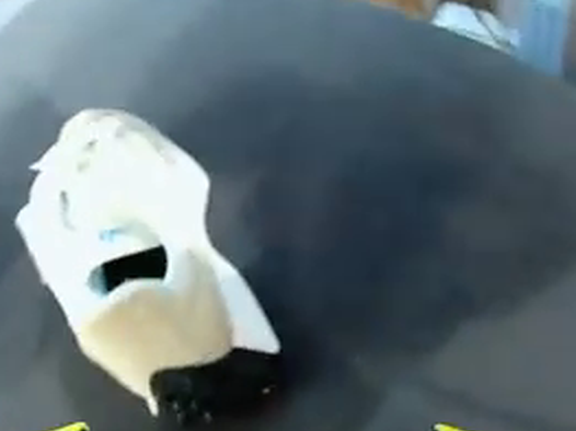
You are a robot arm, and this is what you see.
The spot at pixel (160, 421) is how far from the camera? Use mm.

274 mm

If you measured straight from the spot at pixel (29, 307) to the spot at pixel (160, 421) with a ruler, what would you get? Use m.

0.182 m

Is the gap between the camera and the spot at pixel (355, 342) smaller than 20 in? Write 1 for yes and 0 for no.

1

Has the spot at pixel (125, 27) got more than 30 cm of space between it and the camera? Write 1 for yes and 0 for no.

1

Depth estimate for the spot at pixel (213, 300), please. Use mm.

237 mm

